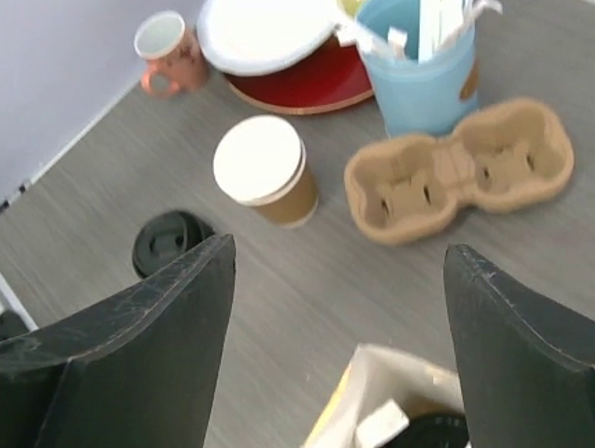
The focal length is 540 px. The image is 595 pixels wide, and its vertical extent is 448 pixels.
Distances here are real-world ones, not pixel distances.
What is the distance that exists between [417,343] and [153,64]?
0.448 metres

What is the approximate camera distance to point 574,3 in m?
0.594

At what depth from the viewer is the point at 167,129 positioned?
71.7cm

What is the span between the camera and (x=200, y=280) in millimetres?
120

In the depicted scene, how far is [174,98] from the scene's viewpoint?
2.415 feet

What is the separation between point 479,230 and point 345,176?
0.473 feet

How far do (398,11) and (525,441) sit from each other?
0.492m

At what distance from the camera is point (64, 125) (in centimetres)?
82.0

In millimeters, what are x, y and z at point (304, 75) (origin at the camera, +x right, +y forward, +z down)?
(9, 671, -186)

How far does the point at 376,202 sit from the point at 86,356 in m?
0.486

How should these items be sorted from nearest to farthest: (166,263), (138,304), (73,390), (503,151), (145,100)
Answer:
(73,390)
(138,304)
(503,151)
(166,263)
(145,100)

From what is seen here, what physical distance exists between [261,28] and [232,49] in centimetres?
5.2

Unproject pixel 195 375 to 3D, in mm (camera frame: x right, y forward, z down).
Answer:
(-21, 118, 32)

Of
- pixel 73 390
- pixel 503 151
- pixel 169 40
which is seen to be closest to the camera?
pixel 73 390

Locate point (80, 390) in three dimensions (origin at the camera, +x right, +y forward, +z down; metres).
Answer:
(-0.026, 0.070, 0.020)

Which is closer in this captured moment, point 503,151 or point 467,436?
point 467,436

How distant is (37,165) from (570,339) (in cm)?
86.4

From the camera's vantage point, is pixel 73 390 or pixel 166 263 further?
pixel 166 263

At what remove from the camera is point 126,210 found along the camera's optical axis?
0.684 m

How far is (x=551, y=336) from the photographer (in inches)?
3.17

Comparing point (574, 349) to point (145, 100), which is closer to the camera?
point (574, 349)

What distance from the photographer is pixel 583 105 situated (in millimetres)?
541

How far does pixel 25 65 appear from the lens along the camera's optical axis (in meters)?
0.732
